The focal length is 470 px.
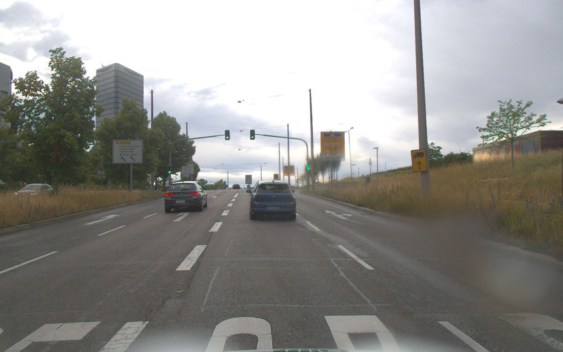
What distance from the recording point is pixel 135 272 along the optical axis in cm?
814

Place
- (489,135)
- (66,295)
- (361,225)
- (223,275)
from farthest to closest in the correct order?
1. (489,135)
2. (361,225)
3. (223,275)
4. (66,295)

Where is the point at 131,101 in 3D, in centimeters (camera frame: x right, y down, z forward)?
(-1417, -627, 4336)

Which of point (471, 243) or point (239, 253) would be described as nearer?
point (239, 253)

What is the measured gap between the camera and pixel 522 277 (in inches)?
295

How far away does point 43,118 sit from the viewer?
2599cm

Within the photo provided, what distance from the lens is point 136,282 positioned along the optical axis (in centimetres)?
718

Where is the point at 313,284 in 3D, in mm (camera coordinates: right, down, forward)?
(390, 1541, 6843)

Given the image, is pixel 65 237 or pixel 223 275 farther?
pixel 65 237

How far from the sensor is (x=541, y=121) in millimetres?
28202

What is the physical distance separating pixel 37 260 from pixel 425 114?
15802 mm

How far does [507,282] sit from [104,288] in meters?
5.97

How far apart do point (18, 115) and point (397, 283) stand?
78.6 ft

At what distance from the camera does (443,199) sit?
16.2 metres

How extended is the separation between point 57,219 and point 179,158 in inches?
1604

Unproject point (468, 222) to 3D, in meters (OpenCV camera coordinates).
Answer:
(5.08, 1.31, 13.20)

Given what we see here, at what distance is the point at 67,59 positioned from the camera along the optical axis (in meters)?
26.7

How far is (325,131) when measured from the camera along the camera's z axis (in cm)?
3930

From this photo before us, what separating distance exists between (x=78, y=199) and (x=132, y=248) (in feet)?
52.9

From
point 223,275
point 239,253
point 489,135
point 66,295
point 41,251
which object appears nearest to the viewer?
point 66,295

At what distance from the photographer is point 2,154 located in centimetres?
5683

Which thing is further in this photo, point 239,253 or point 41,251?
point 41,251

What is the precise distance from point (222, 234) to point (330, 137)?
27106 millimetres
